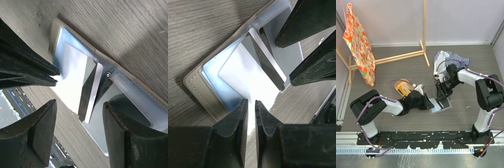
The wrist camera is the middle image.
| measured fingertip distance to the black card seen at [270, 66] | 4.6 centimetres. |
| remaining TCP advance to the white card seen at [244, 74] | 1.7 centimetres. |
